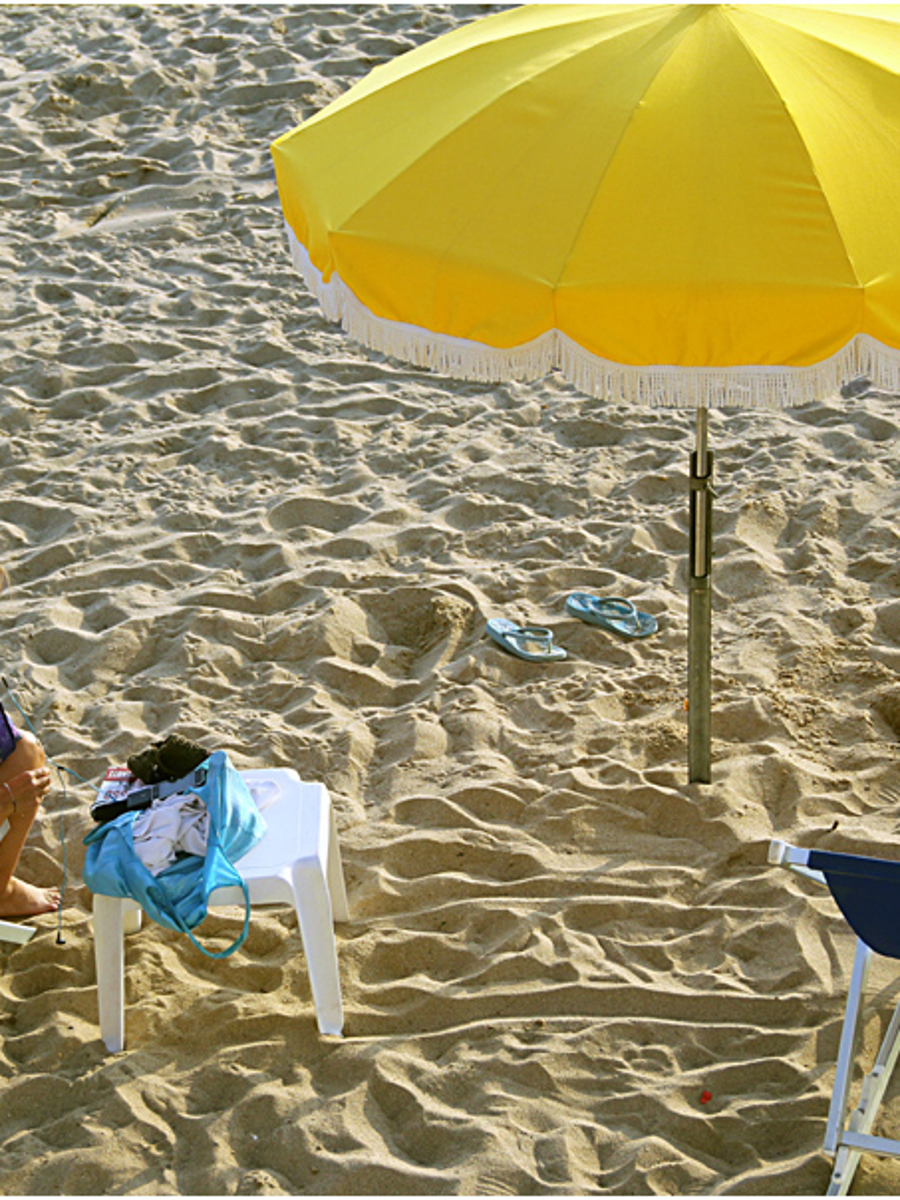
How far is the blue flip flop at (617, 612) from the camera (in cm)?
994.5
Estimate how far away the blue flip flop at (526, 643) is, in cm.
977.3
